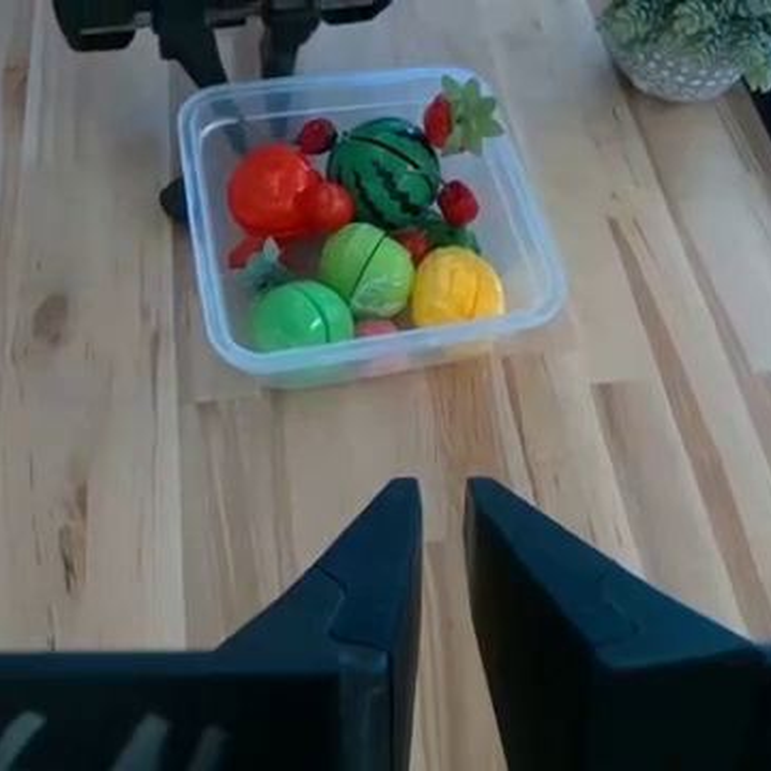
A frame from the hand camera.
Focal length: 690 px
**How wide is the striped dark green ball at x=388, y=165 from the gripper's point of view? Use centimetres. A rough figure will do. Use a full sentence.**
From the image, the width of the striped dark green ball at x=388, y=165 is estimated at 7 centimetres.

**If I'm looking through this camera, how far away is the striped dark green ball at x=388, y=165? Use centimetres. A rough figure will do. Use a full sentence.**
The striped dark green ball at x=388, y=165 lies at roughly 38 centimetres from the camera.

